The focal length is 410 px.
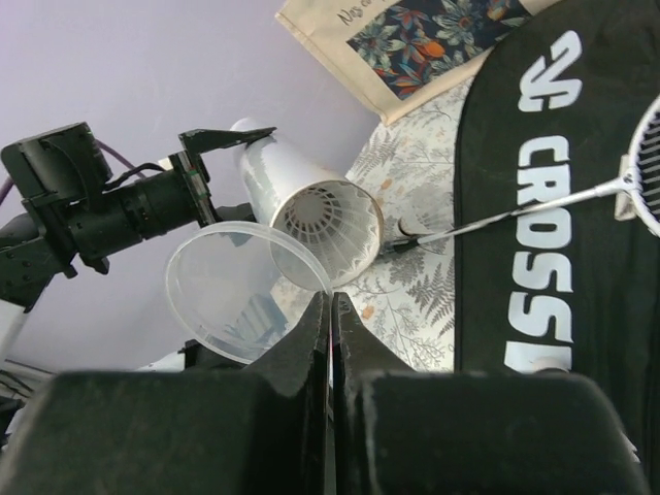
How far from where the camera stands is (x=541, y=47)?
0.47 meters

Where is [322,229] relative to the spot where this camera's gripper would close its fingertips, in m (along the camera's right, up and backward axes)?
(-0.006, 0.034, -0.118)

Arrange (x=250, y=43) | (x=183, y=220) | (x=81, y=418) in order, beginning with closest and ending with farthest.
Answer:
(x=81, y=418) → (x=183, y=220) → (x=250, y=43)

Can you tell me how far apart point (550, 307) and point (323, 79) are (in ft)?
1.96

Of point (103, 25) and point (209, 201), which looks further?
point (103, 25)

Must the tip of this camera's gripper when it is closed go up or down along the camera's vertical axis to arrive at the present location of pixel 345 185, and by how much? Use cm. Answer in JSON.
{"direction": "up", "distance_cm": 5.7}

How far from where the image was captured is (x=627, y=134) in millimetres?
340

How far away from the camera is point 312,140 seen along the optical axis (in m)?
0.78

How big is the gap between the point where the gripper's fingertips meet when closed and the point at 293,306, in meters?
0.03

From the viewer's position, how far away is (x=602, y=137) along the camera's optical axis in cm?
35.7

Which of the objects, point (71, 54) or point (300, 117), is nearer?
point (71, 54)

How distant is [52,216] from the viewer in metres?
0.35

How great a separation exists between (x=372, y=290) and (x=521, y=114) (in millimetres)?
272

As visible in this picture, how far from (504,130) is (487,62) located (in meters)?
0.14

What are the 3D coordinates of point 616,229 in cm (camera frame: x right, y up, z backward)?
(22.2, 1.8, -31.4)

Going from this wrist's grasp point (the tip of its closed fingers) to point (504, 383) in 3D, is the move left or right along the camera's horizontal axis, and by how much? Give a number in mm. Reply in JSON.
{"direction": "right", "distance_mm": 16}

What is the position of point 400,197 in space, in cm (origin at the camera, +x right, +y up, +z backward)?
(9.6, 7.8, -58.3)

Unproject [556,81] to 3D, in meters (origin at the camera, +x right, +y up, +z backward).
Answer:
(0.243, 0.186, -0.438)

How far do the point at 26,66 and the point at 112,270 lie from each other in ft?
1.09

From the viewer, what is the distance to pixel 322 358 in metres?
0.09

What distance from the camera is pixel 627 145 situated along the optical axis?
13.21 inches

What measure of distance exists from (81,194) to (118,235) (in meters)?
0.05

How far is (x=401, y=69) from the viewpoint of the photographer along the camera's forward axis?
639 millimetres

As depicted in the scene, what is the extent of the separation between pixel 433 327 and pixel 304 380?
36.8 cm

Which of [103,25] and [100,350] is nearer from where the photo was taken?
[103,25]

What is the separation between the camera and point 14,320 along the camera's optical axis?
0.37 meters

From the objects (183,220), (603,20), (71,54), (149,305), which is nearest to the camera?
(183,220)
